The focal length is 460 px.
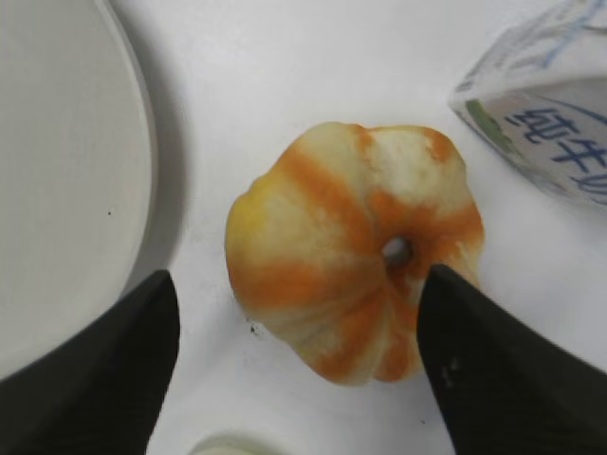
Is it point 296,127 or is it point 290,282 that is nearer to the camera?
point 290,282

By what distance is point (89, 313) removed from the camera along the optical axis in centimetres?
20.3

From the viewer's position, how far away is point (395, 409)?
0.681 ft

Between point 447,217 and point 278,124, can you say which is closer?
point 447,217

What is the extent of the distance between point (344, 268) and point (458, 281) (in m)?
0.045

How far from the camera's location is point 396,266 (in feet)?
0.572

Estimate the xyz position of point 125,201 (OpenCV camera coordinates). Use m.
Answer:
(-0.075, -0.004, 0.194)

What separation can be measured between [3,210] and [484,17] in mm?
202

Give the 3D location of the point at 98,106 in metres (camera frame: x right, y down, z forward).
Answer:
(-0.081, -0.040, 0.183)

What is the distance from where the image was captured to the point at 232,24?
187mm

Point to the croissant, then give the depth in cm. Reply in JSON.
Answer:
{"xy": [351, 248], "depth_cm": 14.7}

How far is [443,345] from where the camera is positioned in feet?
0.344

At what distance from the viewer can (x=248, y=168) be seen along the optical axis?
195 mm

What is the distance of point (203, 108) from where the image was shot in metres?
0.192

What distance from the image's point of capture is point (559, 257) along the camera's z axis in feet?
0.637

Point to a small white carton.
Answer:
(545,105)

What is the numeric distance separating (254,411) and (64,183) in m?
0.127

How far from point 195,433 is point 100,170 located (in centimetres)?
12.5

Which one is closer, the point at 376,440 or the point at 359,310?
the point at 359,310
